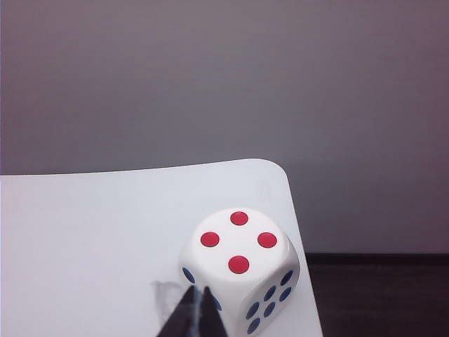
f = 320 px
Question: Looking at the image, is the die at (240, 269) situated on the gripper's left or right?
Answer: right

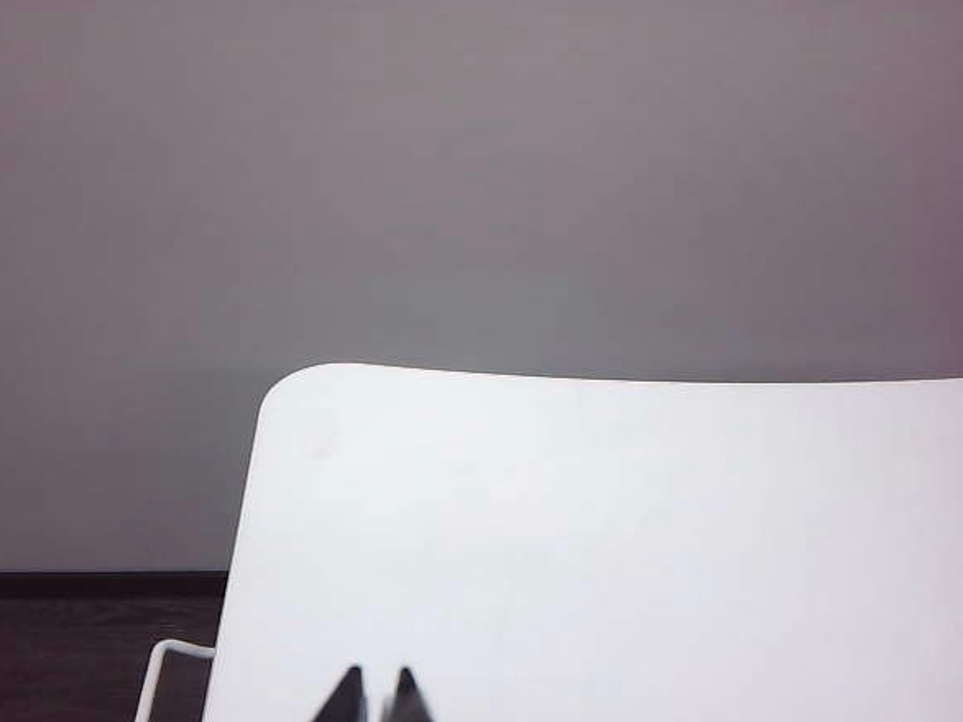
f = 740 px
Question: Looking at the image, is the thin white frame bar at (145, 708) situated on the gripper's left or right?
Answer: left

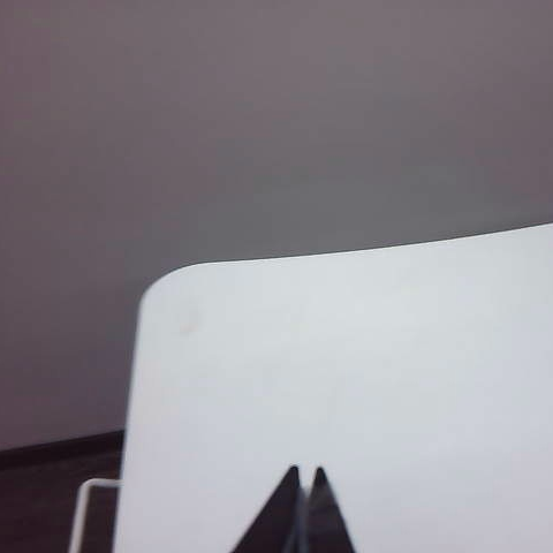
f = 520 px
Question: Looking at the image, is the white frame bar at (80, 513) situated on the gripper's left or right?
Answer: left

